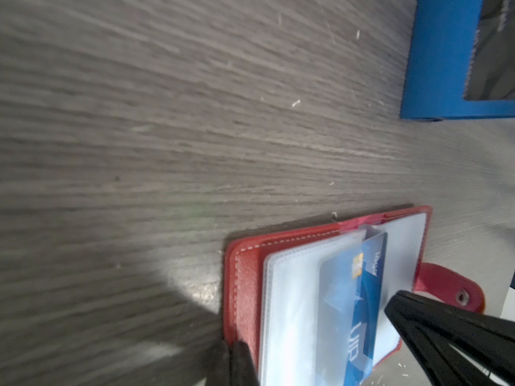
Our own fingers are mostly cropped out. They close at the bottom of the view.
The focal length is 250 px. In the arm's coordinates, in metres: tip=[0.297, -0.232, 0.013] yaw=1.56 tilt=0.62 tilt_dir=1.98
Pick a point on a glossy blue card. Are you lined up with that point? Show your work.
Glossy blue card: pixel (363, 311)
Where the gripper would land if lowered vertically: (220, 357)
Offset right in the image: about 0.077 m
Offset up in the image: about -0.002 m
Image right, in the arm's axes = (cos(yaw), sin(yaw)) = (cos(1.56), sin(1.56)) = (0.011, 1.000)
Image up, in the arm's axes = (-sin(yaw), cos(yaw)) = (-1.000, 0.011)
Move = offset right * image right + offset up * image up = 0.077 * (0.011, 1.000) + (-0.002) * (-1.000, 0.011) = (0.003, 0.077) m
Goal = tip + move = (0.297, -0.232) + (0.003, 0.077) = (0.300, -0.155) m
Length of the move = sqrt(0.003^2 + 0.077^2) = 0.077 m
Lined up (within 0.02 m)? 0.077 >= 0.02, so no
